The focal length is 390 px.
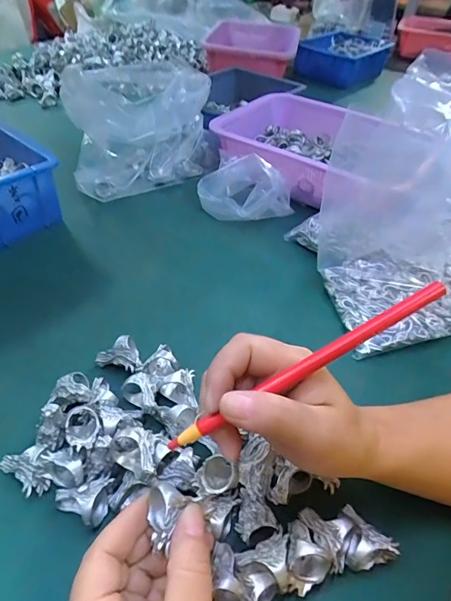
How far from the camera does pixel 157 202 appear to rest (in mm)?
579

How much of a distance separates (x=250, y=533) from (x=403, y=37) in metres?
1.085

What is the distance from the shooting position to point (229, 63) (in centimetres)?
93.5

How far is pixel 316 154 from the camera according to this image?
24.72 inches

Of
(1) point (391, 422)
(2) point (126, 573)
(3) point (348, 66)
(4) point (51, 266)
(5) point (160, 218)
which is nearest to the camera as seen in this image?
(2) point (126, 573)

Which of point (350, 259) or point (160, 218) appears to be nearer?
point (350, 259)

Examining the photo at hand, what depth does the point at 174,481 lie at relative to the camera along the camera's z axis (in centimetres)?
27.8

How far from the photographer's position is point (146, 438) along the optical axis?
27.5 cm

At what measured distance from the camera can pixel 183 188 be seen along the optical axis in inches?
24.14

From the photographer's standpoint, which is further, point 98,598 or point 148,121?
point 148,121

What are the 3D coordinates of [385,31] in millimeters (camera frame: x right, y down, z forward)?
(350, -588, 851)

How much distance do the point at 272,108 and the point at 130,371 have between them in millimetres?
525

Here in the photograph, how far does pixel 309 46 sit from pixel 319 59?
0.161 feet

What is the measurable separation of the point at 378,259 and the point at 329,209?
0.092m

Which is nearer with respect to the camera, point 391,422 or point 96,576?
point 96,576

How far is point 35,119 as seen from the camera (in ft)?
2.637

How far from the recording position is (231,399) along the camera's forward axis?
196mm

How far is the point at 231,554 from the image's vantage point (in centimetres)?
24.6

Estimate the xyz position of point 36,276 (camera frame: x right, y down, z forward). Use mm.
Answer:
(-213, -27, 440)

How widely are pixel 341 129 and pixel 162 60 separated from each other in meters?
0.567

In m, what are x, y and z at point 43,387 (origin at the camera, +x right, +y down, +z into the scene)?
(-0.159, 0.077, 0.342)

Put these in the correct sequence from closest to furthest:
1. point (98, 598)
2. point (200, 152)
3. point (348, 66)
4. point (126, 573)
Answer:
point (98, 598)
point (126, 573)
point (200, 152)
point (348, 66)
